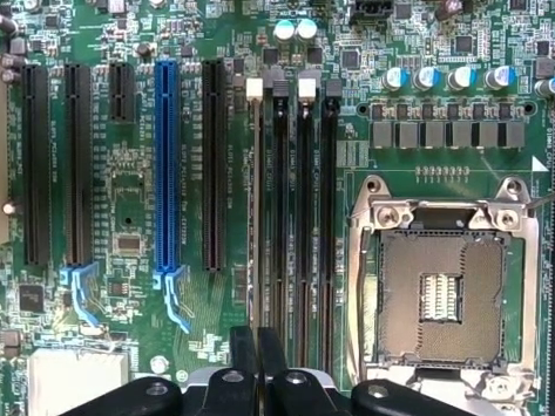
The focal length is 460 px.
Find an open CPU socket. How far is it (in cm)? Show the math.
Position in the image: (439, 285)
Endpoints: (348, 304), (536, 306)
Size in pixels = √((536 - 348)² + (306 - 304)²) = 188 px
Actual size ≈ 7.7 cm
Depth = focal length · actual size / size in pixels = 460 · 7.7 / 188 = 18.8 cm
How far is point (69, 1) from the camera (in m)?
0.209
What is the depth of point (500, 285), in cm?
19.1
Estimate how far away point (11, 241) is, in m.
0.216
